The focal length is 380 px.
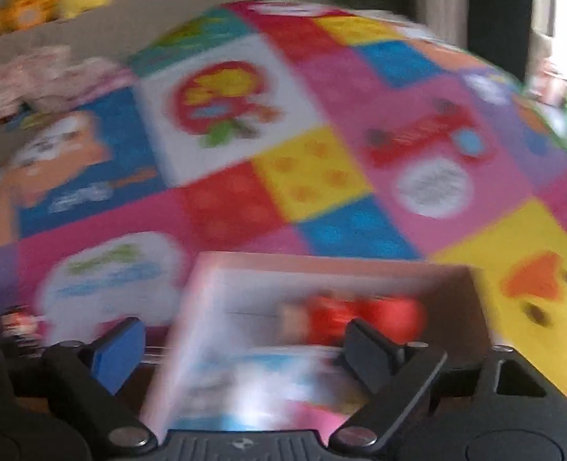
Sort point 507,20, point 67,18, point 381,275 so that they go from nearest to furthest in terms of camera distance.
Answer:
1. point 381,275
2. point 507,20
3. point 67,18

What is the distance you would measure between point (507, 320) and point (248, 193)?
0.936ft

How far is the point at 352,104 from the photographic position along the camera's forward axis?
0.445 m

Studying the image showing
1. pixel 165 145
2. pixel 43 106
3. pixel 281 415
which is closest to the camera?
pixel 281 415

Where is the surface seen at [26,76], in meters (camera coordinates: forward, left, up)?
(0.919, 0.771, 0.478)

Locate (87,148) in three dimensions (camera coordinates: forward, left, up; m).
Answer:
(0.424, 0.238, 0.101)

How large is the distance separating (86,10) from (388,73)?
45.52 inches

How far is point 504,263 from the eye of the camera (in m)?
0.344

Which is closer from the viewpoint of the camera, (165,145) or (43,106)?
(165,145)

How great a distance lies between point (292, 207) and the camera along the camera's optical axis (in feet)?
1.312

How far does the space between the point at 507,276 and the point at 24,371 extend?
38.2 centimetres

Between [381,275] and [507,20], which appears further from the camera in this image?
[507,20]

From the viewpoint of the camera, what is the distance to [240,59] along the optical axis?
0.488 metres

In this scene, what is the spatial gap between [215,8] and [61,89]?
2.012ft

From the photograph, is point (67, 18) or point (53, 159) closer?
point (53, 159)

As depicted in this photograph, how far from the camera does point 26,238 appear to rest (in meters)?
0.355

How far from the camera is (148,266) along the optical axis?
35.4 cm

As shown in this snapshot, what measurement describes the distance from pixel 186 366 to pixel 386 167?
308 mm

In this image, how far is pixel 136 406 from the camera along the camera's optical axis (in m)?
0.236

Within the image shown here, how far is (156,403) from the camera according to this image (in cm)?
17.6

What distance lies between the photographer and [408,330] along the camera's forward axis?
0.245 m

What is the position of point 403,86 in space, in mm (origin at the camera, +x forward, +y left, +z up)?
(449, -154, 179)

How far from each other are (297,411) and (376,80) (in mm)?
407
